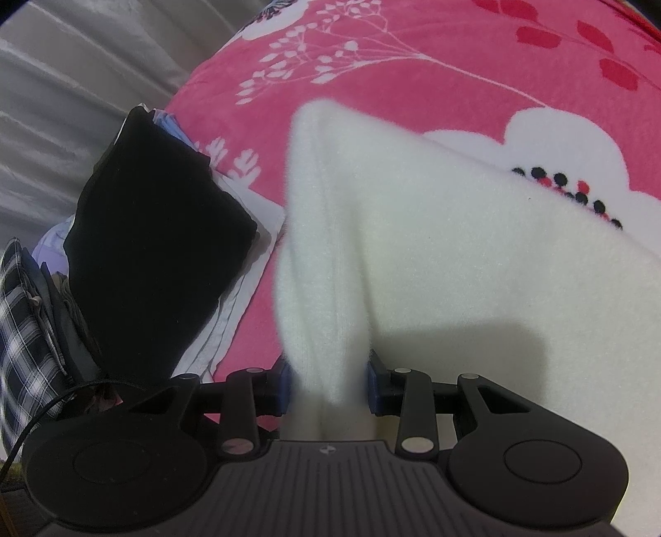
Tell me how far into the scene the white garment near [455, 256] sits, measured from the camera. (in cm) 13.7 centimeters
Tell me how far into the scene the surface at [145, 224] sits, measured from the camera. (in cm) 24.2 centimeters
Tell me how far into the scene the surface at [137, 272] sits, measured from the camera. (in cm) 24.1 centimeters
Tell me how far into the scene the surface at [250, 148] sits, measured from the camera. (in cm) 25.8 centimeters
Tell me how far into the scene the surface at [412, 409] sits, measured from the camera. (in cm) 7.1 centimeters
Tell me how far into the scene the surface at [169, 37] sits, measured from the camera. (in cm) 74.5 centimeters
